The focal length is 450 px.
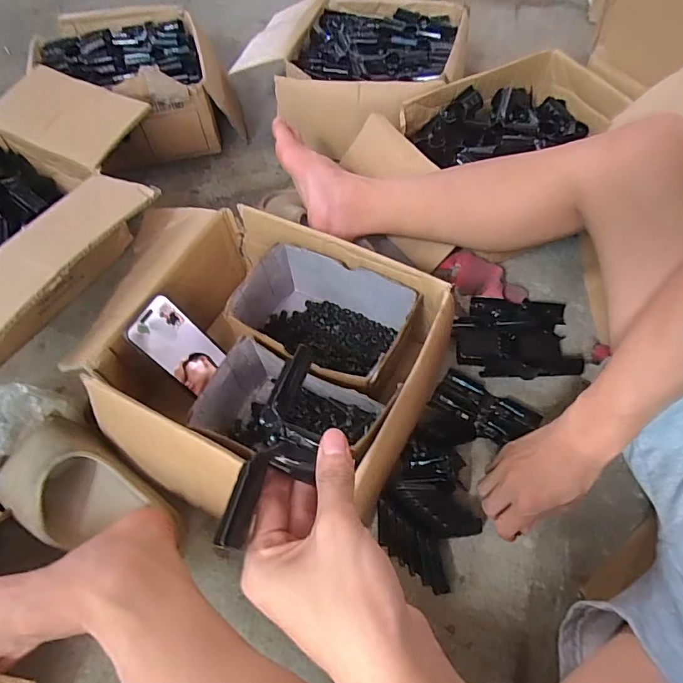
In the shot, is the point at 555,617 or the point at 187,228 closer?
the point at 555,617

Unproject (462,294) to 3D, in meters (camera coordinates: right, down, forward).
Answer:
(0.180, -0.070, 0.667)

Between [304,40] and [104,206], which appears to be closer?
[104,206]

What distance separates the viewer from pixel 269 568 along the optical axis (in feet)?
0.783

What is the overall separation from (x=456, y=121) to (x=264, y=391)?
1.846 ft

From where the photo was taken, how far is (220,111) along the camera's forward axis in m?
0.843

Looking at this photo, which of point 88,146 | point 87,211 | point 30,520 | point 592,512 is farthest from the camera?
point 88,146

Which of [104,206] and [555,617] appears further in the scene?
[104,206]

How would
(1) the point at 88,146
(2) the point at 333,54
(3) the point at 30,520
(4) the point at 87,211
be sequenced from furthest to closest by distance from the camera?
1. (2) the point at 333,54
2. (1) the point at 88,146
3. (4) the point at 87,211
4. (3) the point at 30,520

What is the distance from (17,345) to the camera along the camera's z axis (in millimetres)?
651

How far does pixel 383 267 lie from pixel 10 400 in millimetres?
469

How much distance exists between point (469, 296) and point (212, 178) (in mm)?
535

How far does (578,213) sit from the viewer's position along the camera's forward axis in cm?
50.1

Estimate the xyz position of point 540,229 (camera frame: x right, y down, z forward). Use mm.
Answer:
(238, -134, 534)

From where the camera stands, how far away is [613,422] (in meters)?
0.411

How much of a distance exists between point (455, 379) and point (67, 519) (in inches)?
19.29

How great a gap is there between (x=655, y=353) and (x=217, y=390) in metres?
0.430

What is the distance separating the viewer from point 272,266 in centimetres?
61.3

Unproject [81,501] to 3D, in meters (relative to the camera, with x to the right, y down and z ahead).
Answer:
(-0.294, 0.181, 0.504)

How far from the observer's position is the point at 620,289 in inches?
19.12

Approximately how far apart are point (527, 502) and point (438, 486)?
9.8 centimetres

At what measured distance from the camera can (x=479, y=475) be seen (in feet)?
1.783

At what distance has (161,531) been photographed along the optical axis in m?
0.449
